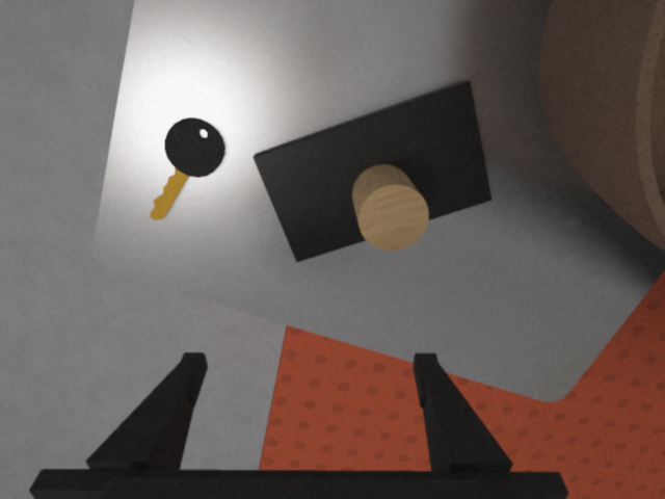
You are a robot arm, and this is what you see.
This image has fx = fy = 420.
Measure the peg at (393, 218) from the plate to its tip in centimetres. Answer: Around 3.5 cm.
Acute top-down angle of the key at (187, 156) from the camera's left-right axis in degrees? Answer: Around 45 degrees.
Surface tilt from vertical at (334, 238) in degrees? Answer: Around 90 degrees.
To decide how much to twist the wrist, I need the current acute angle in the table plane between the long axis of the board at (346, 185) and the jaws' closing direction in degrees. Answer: Around 18 degrees.
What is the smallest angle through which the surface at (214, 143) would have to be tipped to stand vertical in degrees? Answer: Around 90 degrees.
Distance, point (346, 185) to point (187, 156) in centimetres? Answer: Around 7.7 cm.
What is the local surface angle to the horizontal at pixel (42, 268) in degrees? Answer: Around 0 degrees.
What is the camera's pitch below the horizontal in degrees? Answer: Around 65 degrees.
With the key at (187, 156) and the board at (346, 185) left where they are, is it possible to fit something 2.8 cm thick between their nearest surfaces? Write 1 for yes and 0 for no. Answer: 0
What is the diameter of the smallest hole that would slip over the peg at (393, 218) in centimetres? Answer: Around 2.9 cm.
